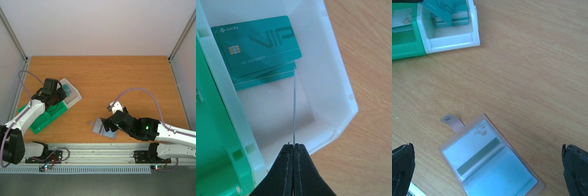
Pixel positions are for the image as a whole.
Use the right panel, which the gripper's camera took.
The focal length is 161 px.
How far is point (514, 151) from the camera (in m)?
0.272
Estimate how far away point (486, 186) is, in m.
0.245
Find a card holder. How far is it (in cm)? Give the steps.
Position in the image: (488, 163)
Endpoints: (459, 182), (507, 141)
Size in pixels = sqrt((507 - 459)**2 + (182 - 141)**2) = 63 px
Actual size ~ 10.1 cm
Distance from the camera = focal length * actual size / size in pixels = 161 * 10.1 / 63 = 25.8 cm
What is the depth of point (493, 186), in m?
0.245
